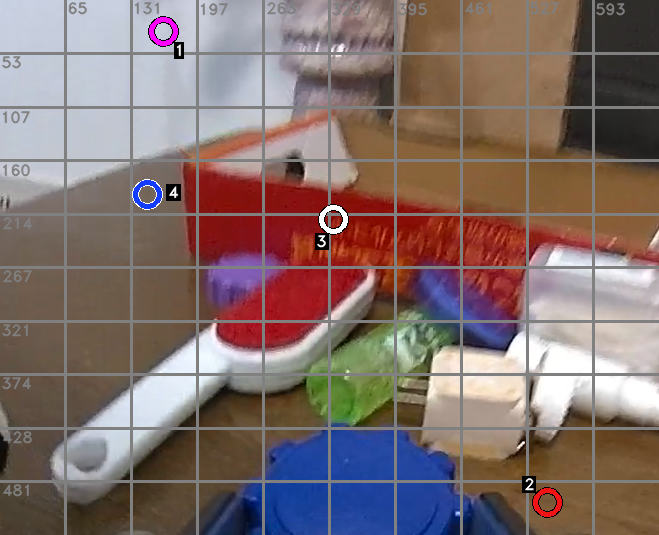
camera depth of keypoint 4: 25.5 inches
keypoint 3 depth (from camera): 17.4 inches
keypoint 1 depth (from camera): 40.0 inches
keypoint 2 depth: 10.8 inches
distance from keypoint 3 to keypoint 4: 10.6 inches
